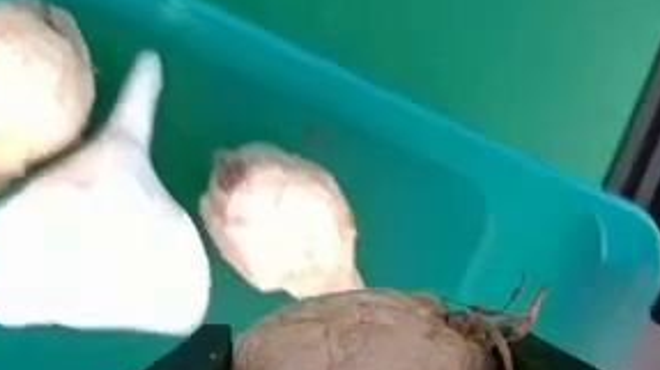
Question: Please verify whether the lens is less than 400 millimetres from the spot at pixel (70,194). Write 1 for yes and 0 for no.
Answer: 1

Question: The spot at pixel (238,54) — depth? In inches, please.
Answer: 8.6 inches.

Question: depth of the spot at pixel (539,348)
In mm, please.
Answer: 94 millimetres.

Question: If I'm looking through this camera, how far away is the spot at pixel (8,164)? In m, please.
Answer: 0.165 metres.

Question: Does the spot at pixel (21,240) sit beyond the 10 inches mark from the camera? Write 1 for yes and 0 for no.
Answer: 0

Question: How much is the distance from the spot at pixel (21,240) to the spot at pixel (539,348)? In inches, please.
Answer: 4.7 inches.

